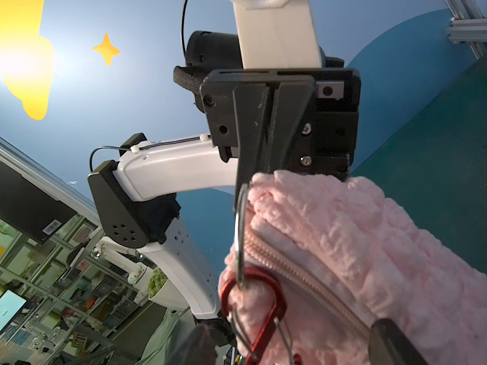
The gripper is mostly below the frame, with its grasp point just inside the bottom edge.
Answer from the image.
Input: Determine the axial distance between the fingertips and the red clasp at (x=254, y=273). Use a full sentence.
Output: The forward offset of the red clasp at (x=254, y=273) from the gripper's fingertips along the gripper's axis is 1.3cm.
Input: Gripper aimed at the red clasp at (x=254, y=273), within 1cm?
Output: No
